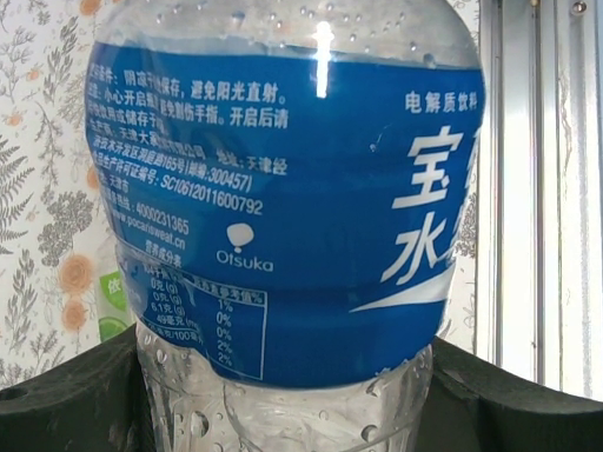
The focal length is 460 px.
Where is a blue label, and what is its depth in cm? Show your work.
Pixel: (284, 194)
Opposite edges: (267, 383), (286, 57)
Size in the image = √((286 - 267)² + (383 - 57)²) = 327 px
Physical size ≈ 4.5 cm
Distance = focal length × physical size / size in the image = 460 × 4.5 / 327 = 6.3 cm
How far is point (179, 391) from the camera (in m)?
0.08
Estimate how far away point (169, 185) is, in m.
0.06
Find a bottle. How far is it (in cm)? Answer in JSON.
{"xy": [284, 118], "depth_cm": 5.5}
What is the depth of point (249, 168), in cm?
5.7
